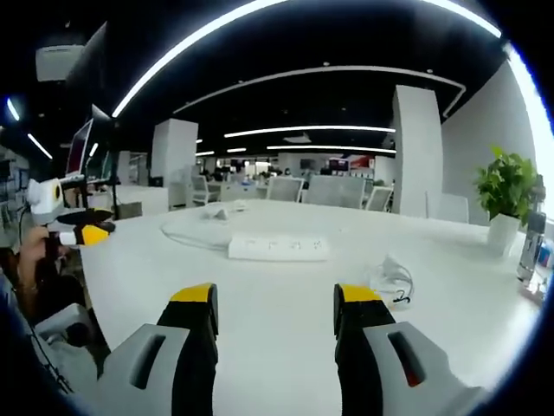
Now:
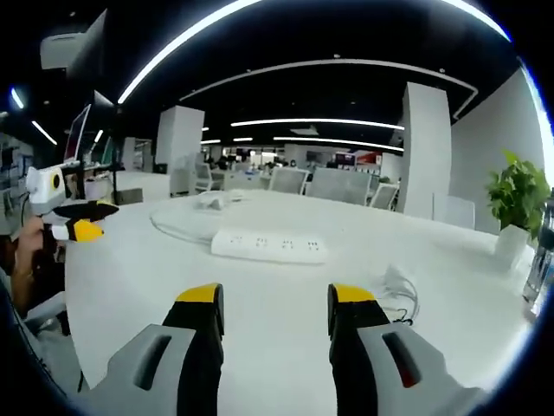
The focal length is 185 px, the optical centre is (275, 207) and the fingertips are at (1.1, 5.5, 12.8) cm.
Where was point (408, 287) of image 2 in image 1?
[403, 272]
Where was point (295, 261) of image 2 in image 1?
[303, 259]
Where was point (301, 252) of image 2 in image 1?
[308, 251]
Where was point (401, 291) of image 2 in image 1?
[397, 276]
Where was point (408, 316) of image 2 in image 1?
[405, 295]
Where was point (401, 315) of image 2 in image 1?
[399, 295]
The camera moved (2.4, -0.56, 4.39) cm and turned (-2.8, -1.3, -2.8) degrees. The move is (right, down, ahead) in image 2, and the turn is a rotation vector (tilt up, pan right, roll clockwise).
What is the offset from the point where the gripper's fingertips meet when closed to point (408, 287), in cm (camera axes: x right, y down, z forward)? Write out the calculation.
Same point in image 1: (403, 272)
Lens distortion: too large to triangulate
Depth by eye ≈ 18.0 cm
Right of the camera ≈ 17.6 cm
Down from the camera ≈ 10.5 cm
Offset = (right, down, depth) - fingertips = (17.6, 10.5, 18.0) - (1.1, 5.5, 12.8) = (16.5, 5.0, 5.2) cm
Between the fingers? no
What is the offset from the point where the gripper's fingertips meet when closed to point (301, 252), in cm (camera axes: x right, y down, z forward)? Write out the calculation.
Same point in image 1: (308, 251)
Lens distortion: small
Corrected for the turn = (308, 251) rotated by (2.8, 1.3, 2.8) degrees = (310, 243)
Parallax in x = 310 - 301 = 9 px, too small to triangulate
Depth by eye ≈ 30.2 cm
Right of the camera ≈ 4.5 cm
Down from the camera ≈ 7.5 cm
Offset = (right, down, depth) - fingertips = (4.5, 7.5, 30.2) - (1.1, 5.5, 12.8) = (3.4, 2.0, 17.4) cm
Between the fingers? no
